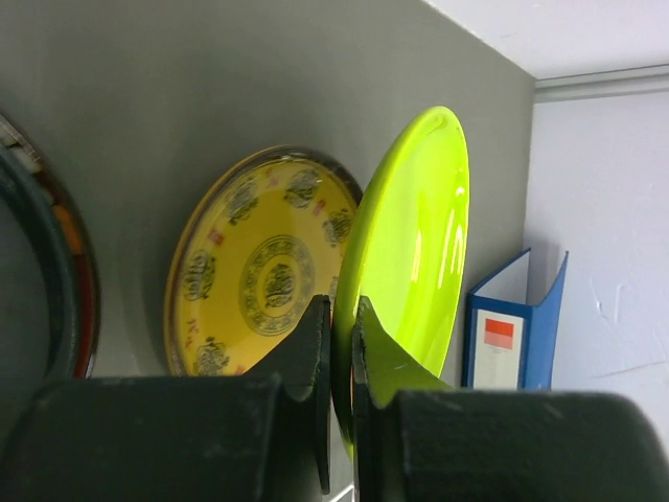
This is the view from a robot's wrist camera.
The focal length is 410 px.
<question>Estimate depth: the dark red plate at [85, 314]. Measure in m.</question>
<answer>0.129</answer>
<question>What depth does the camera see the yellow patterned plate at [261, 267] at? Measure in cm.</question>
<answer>20.9</answer>
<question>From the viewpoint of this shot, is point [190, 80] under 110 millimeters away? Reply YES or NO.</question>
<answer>NO</answer>
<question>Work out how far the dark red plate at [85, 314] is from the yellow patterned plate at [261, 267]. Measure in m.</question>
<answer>0.091</answer>
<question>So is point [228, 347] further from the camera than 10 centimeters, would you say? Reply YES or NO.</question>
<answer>YES</answer>
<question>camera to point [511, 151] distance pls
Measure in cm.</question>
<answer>53.7</answer>
